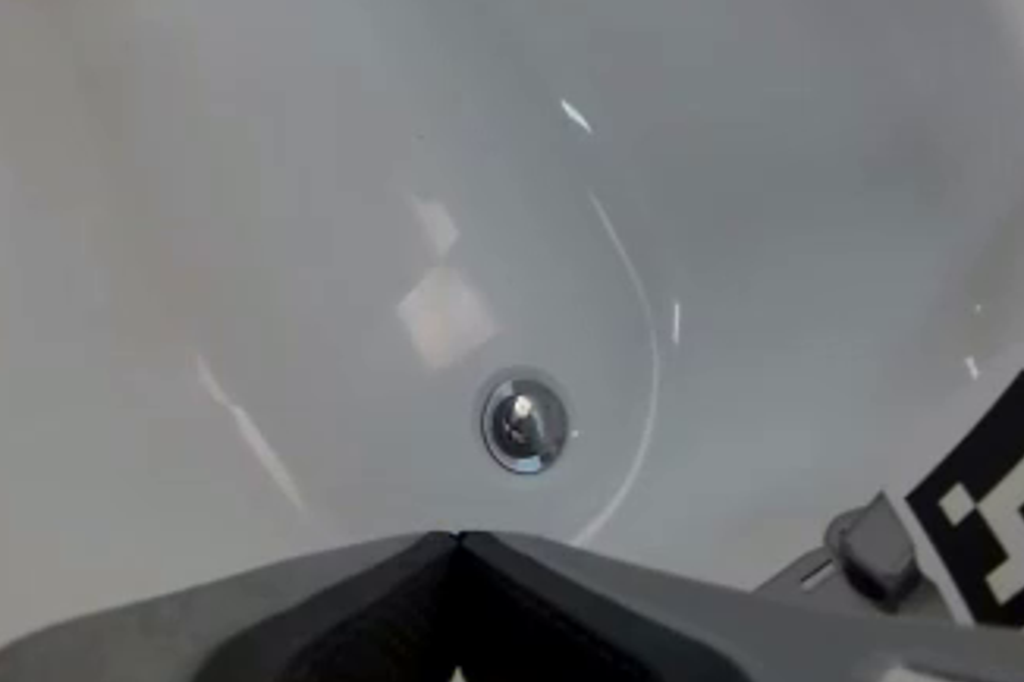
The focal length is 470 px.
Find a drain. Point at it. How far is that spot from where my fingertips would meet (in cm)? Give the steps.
Where the fingertips would meet: at (492, 521), depth ≈ 11.0 cm
Drain: at (529, 425), depth ≈ 34.6 cm
Forward = object depth − fingertip depth = 34.6 − 11.0 = 23.6 cm
Right of the fingertips ≈ 4.4 cm
Down from the fingertips ≈ 3.8 cm
Total distance = √(forward² + right² + down²) = √(23.6² + 4.4² + 3.8²) = 24.3 cm
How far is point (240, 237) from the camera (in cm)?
31.3
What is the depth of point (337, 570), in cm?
8.2
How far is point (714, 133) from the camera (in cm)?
34.8
